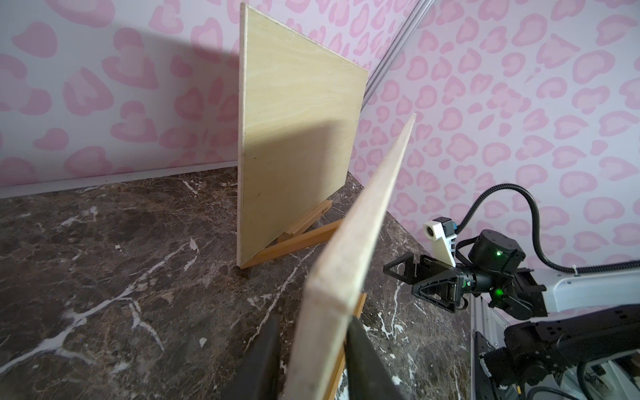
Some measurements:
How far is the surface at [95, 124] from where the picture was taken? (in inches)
13.3
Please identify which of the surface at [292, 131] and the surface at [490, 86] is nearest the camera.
surface at [292, 131]
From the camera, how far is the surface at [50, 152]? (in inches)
12.6
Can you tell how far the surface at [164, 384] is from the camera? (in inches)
9.9
